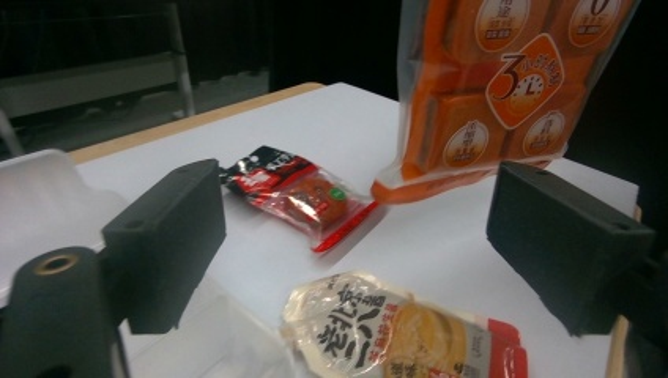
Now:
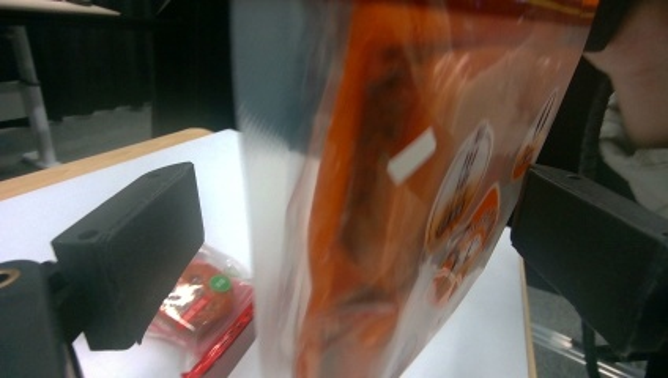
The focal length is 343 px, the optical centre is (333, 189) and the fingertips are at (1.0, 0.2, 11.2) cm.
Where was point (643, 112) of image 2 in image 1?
out of view
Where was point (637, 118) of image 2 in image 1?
out of view
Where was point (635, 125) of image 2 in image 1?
out of view
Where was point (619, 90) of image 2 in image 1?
out of view
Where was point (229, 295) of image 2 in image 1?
[343, 203]
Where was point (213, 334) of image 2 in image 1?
[332, 228]
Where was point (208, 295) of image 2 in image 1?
[328, 201]
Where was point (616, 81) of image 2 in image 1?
out of view
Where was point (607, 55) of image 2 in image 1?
out of view
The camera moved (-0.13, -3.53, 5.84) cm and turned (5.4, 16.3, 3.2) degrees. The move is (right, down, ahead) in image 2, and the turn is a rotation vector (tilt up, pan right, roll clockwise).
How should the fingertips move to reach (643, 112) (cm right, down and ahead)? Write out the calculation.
Same point in image 1: out of view, so can't triangulate
Depth ≈ 23.9 cm
Right of the camera ≈ 21.8 cm
Down from the camera ≈ -5.4 cm
From the fingertips = (right, down, depth) - fingertips = (21.8, -5.4, 23.9) - (1.0, 0.2, 11.2) = (20.8, -5.6, 12.7) cm
If I closed now, would that point be between the fingertips? no
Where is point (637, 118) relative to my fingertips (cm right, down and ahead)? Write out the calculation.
Same point in image 1: out of view, so can't triangulate
Depth ≈ 24.6 cm
Right of the camera ≈ 22.0 cm
Down from the camera ≈ -5.1 cm
From the fingertips = (right, down, depth) - fingertips = (22.0, -5.1, 24.6) - (1.0, 0.2, 11.2) = (21.0, -5.3, 13.4) cm
If I closed now, would that point be between the fingertips? no
